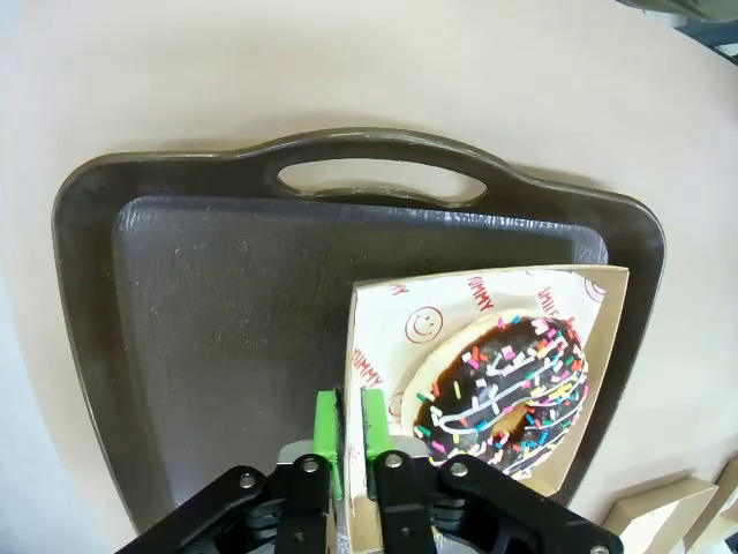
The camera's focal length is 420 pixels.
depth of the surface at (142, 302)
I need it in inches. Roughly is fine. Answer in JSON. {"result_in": 8}
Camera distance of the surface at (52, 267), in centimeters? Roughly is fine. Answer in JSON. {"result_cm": 18}
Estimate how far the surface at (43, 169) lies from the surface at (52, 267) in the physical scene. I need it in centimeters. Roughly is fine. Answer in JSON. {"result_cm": 5}
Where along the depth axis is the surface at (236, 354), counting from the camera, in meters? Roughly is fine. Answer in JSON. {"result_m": 0.20}
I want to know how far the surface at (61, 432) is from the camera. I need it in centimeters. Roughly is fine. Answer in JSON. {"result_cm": 22}
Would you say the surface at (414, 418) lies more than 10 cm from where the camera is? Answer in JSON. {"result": true}
